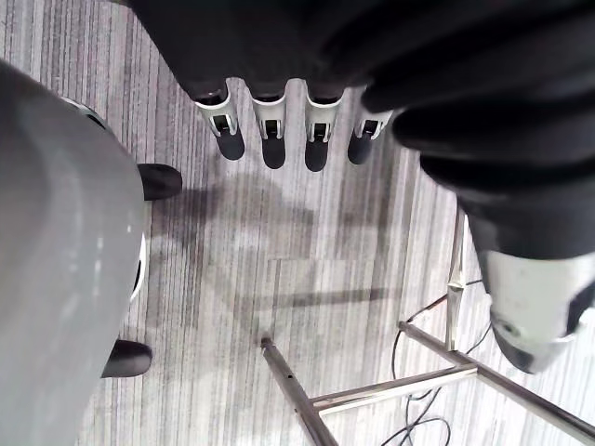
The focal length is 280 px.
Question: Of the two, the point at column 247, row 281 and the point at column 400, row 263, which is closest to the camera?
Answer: The point at column 247, row 281.

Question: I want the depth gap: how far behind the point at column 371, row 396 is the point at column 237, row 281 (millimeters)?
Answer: 117 millimetres.

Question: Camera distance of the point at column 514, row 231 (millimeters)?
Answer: 75 millimetres.

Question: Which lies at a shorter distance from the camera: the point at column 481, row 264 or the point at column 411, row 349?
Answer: The point at column 481, row 264.

